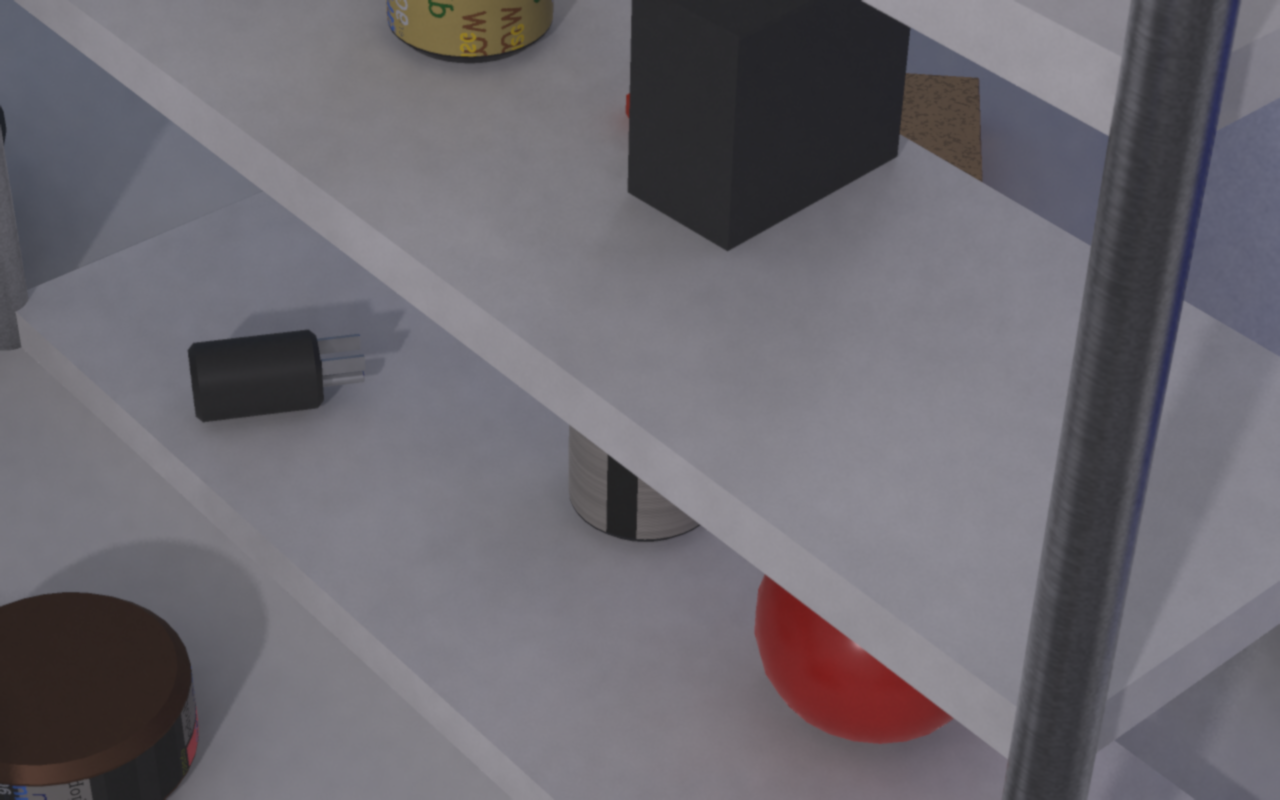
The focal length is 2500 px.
Question: Tell me how much more distant the charger at (x=269, y=373) is than point (x=903, y=390). Give it in cm.
Answer: 23.8

Question: Length of the straight line joining the charger at (x=269, y=373) and point (x=563, y=712) (cm)?
Answer: 18.2

Question: How far into the scene is point (x=1096, y=759), counting from the camera (cm)?
Answer: 79.0

